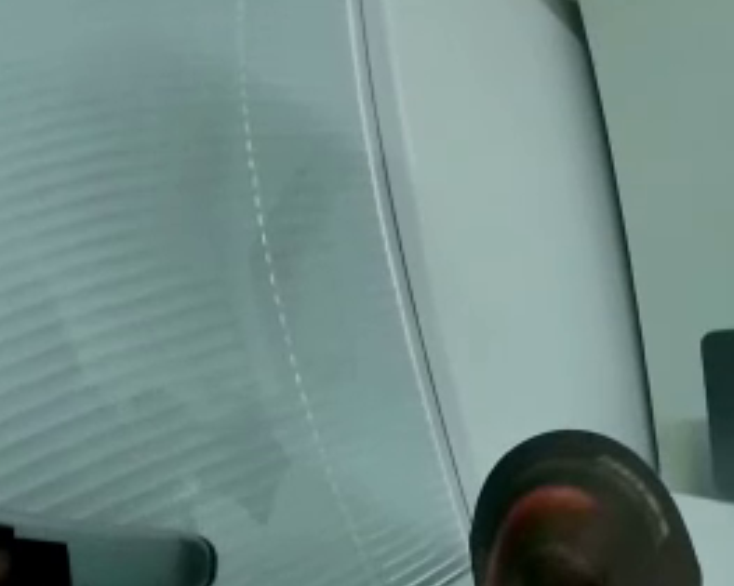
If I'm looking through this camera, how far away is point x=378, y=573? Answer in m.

0.479 meters.

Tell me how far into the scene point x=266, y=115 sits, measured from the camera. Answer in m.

0.554 meters.

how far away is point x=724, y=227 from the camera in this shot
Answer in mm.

498 millimeters.

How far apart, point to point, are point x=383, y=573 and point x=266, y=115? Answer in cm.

58.1 centimeters.

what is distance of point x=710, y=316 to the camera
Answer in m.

0.521 meters.

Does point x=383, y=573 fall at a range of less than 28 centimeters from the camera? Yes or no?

No.

